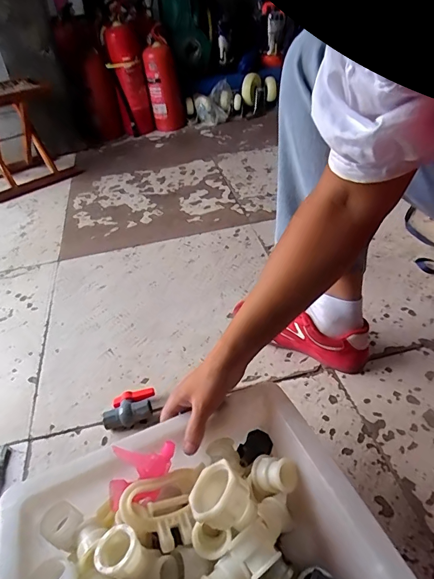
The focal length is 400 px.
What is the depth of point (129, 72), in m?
1.527
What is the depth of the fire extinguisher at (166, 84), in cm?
160.0
